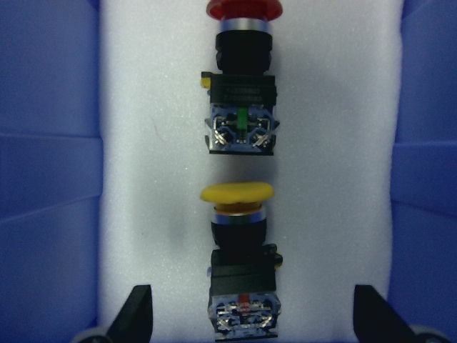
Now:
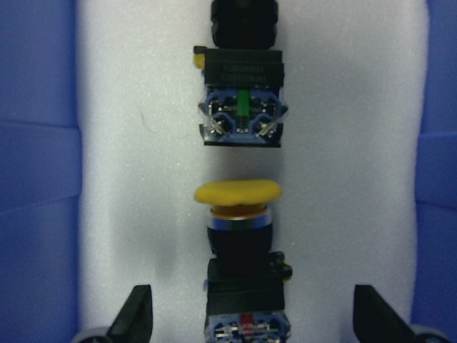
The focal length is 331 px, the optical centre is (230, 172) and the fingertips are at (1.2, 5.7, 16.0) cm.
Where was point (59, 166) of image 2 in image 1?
[85, 171]
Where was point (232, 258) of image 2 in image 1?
[232, 248]
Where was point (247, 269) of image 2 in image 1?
[245, 258]
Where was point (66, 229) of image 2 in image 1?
[89, 224]
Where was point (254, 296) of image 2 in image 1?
[250, 280]
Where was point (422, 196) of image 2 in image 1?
[397, 197]
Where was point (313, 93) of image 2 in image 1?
[302, 108]
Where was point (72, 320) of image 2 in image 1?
[92, 303]
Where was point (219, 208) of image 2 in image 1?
[221, 205]
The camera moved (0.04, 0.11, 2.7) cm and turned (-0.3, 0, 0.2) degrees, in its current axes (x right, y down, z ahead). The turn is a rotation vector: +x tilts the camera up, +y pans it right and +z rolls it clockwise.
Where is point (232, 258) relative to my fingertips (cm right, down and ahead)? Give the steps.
Match in image 1: (232, 248)
Lens distortion: small
With the camera's turn undone = (232, 248) rotated by (0.3, 0, -0.2) degrees = (232, 246)
Parallax in y = 246 - 258 = -12 px
Pixels from centre = 246 - 172 = 74 px
Depth = (focal length * move down - pixels from centre * move ahead) / parallax = (331 * 0.11 - 74 * 2.7) / (-12) = (36.41 - 199.8) / (-12) = -163.39 / (-12) = 13.6 cm
Right of the camera = (x - centre x) * depth / focal length = (232 - 230) * 13.6 / 331 = 0.1 cm
Down from the camera = (y - centre y) * depth / focal length = (258 - 172) * 13.6 / 331 = 3.5 cm
Offset = (right, down, depth) - fingertips = (0.1, 3.5, 13.6) - (1.2, 5.7, 16.0) = (-1.1, -2.2, -2.4) cm
Between the fingers? no
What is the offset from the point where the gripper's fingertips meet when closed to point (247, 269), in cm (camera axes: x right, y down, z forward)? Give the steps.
Match in image 1: (245, 258)
Lens distortion: small
With the camera's turn undone = (245, 258) rotated by (0.3, 0, -0.2) degrees = (245, 256)
Parallax in y = 256 - 269 = -13 px
Pixels from centre = 256 - 172 = 84 px
Depth = (focal length * move down - pixels from centre * move ahead) / parallax = (331 * 0.11 - 84 * 2.7) / (-13) = (36.41 - 226.8) / (-13) = -190.39 / (-13) = 14.6 cm
Right of the camera = (x - centre x) * depth / focal length = (247 - 230) * 14.6 / 331 = 0.7 cm
Down from the camera = (y - centre y) * depth / focal length = (269 - 172) * 14.6 / 331 = 4.3 cm
Offset = (right, down, depth) - fingertips = (0.7, 4.3, 14.6) - (1.2, 5.7, 16.0) = (-0.5, -1.4, -1.4) cm
Between the fingers? maybe
